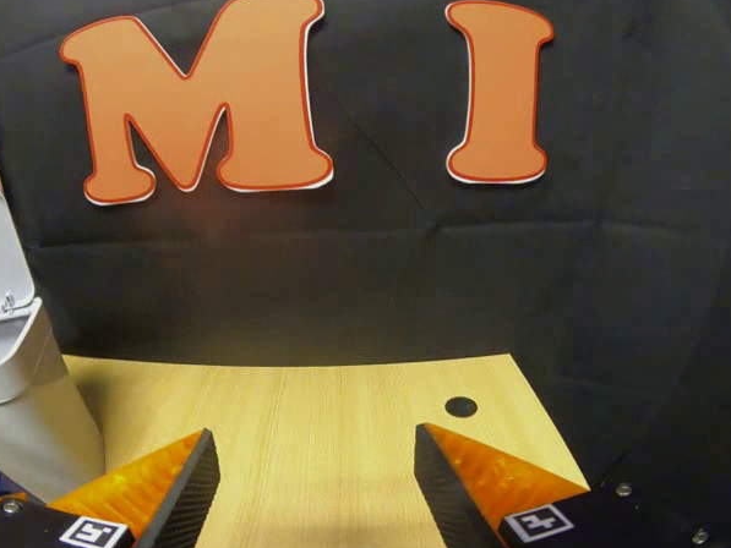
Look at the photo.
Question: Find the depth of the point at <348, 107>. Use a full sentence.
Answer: From where the picture was taken, the point at <348, 107> is about 18.0 inches away.

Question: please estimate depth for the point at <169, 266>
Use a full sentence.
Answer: The distance from the camera to the point at <169, 266> comes out to 21.2 inches.

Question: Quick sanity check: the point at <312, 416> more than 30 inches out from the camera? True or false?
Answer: false

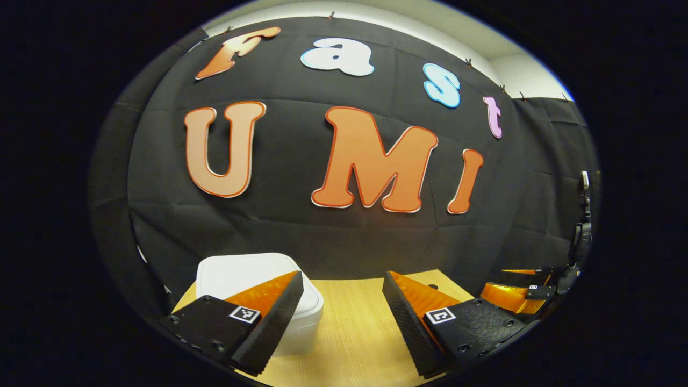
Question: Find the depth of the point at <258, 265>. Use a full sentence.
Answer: From where the picture was taken, the point at <258, 265> is about 12.2 inches away.

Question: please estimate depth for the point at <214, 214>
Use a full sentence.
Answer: The distance from the camera to the point at <214, 214> comes out to 17.9 inches.

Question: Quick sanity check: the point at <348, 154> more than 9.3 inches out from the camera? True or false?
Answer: true

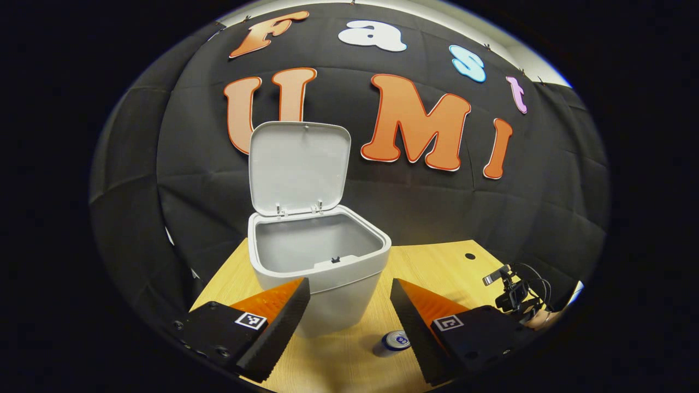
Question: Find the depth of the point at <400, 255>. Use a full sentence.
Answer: From where the picture was taken, the point at <400, 255> is about 26.6 inches away.

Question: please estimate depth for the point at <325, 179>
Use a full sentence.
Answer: The distance from the camera to the point at <325, 179> comes out to 14.5 inches.

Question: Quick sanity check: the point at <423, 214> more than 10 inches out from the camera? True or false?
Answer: true

